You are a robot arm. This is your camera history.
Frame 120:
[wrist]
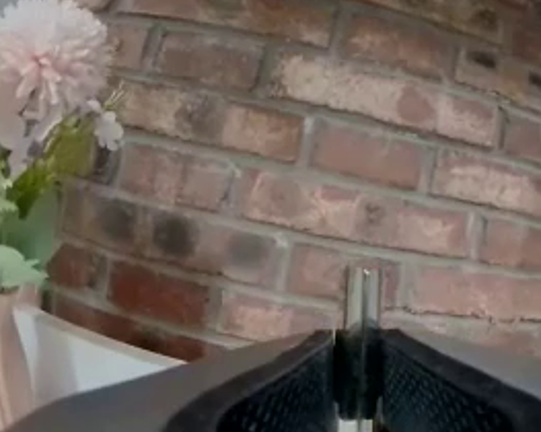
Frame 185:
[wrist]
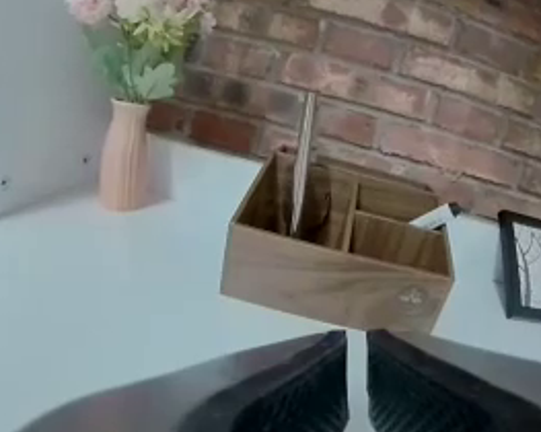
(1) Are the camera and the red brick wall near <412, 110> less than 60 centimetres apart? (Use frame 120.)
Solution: Yes.
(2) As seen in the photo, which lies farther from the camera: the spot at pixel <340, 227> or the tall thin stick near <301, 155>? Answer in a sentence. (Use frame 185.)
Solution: Of the spot at pixel <340, 227> and the tall thin stick near <301, 155>, the more remote from the camera is the spot at pixel <340, 227>.
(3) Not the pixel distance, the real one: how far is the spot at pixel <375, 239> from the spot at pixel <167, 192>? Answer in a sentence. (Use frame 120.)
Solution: The 3D distance between the spot at pixel <375, 239> and the spot at pixel <167, 192> comes to 20.3 centimetres.
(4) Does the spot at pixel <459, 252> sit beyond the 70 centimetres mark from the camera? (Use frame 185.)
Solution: No.
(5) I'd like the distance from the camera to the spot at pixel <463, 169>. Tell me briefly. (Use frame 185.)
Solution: The depth of the spot at pixel <463, 169> is 41.3 centimetres.
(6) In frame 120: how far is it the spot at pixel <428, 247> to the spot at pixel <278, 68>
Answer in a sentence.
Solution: Going straight from the spot at pixel <428, 247> to the spot at pixel <278, 68> covers 22.7 centimetres.
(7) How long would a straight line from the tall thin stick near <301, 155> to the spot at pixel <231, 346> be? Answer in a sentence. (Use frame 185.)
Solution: The direct distance between the tall thin stick near <301, 155> and the spot at pixel <231, 346> works out to 16.5 centimetres.
